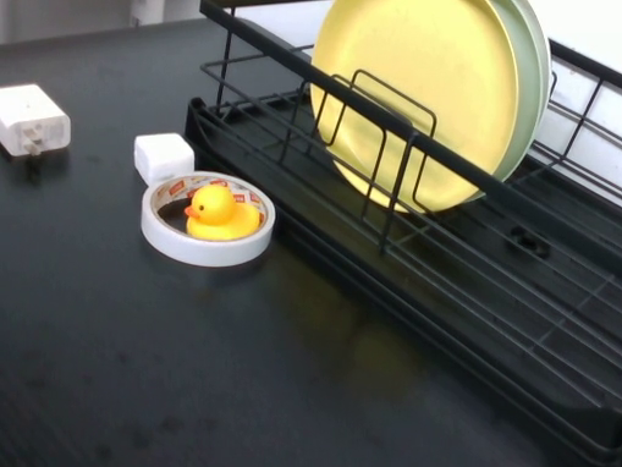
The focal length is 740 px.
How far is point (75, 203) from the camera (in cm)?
52.2
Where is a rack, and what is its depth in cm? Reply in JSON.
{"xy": [568, 283], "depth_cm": 58.1}
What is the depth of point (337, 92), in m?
0.497
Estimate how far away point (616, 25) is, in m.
0.677
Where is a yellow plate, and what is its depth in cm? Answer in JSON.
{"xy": [411, 23], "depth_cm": 57.9}
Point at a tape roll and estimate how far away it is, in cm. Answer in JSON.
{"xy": [175, 243], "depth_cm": 49.6}
